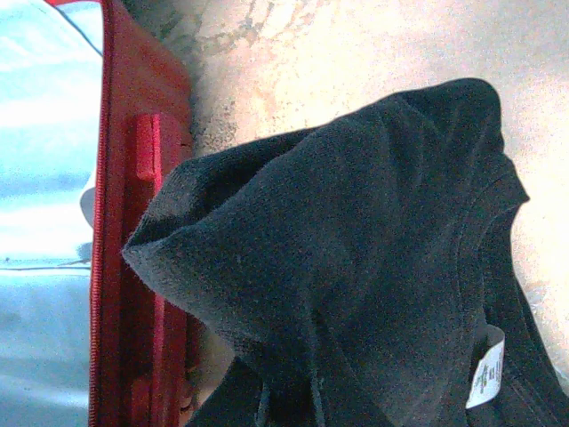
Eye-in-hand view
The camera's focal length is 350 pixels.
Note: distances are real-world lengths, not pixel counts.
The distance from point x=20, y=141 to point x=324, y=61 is 32.0 cm.
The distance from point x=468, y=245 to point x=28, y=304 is 41.7 cm.
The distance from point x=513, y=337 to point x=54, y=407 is 41.1 cm.
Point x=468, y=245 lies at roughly 19.3 cm from the camera.
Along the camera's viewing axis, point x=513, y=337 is 20.1 cm out.
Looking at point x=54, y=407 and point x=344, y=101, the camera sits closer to point x=344, y=101.
